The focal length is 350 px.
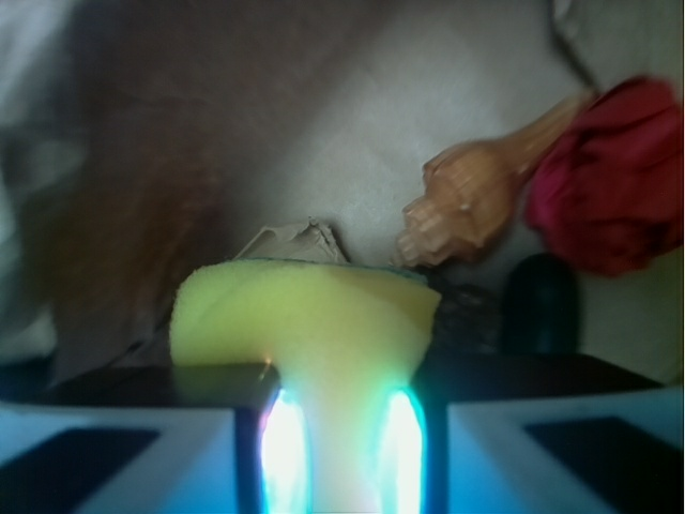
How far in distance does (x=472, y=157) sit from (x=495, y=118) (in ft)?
0.097

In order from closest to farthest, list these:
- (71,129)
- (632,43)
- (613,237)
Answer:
(71,129) < (613,237) < (632,43)

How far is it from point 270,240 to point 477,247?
0.235 ft

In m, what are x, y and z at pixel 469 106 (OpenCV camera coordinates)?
(0.051, -0.055, 0.122)

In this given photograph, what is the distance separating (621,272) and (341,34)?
0.117 meters

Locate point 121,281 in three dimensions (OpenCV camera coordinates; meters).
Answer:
(-0.070, 0.007, 0.119)

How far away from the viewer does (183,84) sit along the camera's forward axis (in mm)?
96

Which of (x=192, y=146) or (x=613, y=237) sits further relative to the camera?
(x=192, y=146)

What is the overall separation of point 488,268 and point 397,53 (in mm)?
84

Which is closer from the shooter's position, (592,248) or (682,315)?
(592,248)

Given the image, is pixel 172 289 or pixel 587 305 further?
pixel 172 289

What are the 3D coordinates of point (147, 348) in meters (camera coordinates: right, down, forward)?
(-0.078, 0.038, 0.152)

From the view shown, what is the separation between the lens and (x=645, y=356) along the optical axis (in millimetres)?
121

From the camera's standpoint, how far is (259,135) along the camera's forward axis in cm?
13.1

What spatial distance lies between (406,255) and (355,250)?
3.0 cm

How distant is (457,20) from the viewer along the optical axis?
117 mm

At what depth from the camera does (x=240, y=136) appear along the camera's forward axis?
0.423 ft

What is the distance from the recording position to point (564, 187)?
10.3 cm

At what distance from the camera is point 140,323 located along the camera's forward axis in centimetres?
14.4

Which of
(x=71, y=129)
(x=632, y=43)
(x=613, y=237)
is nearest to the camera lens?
(x=71, y=129)

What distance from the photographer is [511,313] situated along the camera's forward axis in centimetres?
11.5

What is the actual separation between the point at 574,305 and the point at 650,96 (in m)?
0.063

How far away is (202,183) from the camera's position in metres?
0.134
